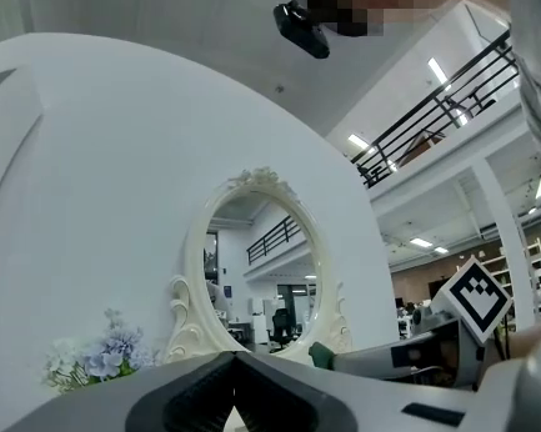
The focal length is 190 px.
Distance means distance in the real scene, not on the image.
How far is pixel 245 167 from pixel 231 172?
0.08 metres

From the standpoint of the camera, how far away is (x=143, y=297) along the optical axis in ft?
1.23

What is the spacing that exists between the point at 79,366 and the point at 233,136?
947mm

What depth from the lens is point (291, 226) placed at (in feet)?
2.60

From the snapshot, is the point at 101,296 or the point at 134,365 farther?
the point at 101,296

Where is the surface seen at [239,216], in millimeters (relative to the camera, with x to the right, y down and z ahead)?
(-111, 1, 674)

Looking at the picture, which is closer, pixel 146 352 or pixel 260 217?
pixel 146 352

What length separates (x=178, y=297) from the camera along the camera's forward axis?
40.3 cm

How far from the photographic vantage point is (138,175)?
0.54m

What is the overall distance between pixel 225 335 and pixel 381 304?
857mm

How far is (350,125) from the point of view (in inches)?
179.97

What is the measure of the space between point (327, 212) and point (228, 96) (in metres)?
0.87

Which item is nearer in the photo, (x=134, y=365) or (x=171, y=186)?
(x=134, y=365)

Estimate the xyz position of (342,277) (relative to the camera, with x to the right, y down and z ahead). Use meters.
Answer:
(0.321, 0.256, 0.784)

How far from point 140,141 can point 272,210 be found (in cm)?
58.5

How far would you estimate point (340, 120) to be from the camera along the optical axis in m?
4.64

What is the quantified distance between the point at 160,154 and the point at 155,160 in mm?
38

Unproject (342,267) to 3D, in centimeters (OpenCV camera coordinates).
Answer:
(32.8, 22.0, 81.5)

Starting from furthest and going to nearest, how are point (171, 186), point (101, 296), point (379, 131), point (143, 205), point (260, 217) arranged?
1. point (379, 131)
2. point (260, 217)
3. point (171, 186)
4. point (143, 205)
5. point (101, 296)

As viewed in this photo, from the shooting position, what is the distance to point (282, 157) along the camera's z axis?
974mm

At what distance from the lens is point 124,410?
0.087 feet

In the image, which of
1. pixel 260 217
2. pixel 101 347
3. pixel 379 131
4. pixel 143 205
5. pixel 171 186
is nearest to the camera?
pixel 101 347

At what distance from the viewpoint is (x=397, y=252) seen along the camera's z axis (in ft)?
18.70
